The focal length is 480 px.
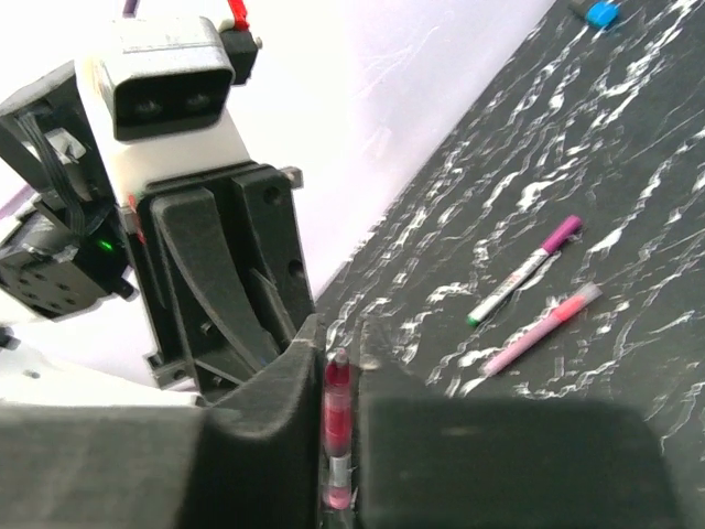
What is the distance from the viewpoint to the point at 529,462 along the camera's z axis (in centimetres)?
3.1

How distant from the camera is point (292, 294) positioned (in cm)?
19.9

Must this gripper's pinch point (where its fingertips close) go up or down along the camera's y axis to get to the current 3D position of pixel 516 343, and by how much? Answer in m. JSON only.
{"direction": "down", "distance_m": 0.050}

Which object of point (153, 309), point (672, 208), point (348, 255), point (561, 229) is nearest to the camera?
point (153, 309)

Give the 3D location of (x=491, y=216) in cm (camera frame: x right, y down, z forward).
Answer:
(16.1, -5.5, 54.6)

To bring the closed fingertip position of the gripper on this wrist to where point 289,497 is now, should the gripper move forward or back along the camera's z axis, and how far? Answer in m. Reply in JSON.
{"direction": "back", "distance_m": 0.091}

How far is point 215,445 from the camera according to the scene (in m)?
0.04

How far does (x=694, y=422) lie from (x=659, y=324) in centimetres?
7.3

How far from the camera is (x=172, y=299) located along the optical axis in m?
0.20

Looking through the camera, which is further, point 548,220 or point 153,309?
point 548,220

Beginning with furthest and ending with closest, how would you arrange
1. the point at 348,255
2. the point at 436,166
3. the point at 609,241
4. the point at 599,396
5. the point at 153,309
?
the point at 348,255 → the point at 436,166 → the point at 609,241 → the point at 599,396 → the point at 153,309

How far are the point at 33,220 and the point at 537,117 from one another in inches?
20.93

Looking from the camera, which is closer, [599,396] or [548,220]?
[599,396]

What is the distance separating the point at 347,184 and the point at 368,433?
74.7 cm

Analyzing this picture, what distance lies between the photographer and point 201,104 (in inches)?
7.21

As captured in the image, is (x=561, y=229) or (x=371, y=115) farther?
(x=371, y=115)

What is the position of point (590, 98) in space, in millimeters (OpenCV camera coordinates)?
(264, -183, 519)

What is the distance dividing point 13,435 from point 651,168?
1.580 ft

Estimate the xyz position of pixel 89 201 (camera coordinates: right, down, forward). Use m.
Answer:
(-0.141, -0.034, 0.261)

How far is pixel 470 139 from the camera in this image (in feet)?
2.21

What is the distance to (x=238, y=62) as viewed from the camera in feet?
0.59

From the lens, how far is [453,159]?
0.69 metres

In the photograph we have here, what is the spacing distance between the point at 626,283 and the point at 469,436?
1.299 feet

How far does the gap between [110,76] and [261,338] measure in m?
0.10

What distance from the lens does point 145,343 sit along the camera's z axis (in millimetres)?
787

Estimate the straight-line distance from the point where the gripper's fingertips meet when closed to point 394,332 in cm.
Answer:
43.0

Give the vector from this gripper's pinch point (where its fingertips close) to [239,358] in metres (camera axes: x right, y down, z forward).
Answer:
(-0.046, 0.022, 0.061)
